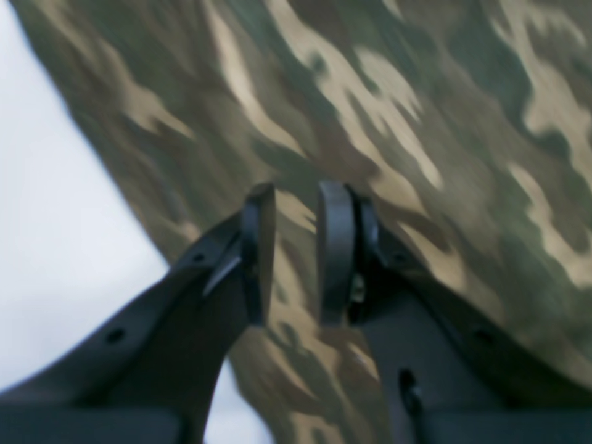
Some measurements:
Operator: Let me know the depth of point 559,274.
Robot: Around 0.138 m.
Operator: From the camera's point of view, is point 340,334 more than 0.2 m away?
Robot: No.
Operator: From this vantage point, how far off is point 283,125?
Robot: Around 0.158 m.
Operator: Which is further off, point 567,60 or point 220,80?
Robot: Point 220,80.
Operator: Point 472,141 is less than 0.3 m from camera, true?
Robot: Yes.
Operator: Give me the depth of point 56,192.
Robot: Around 0.210 m.
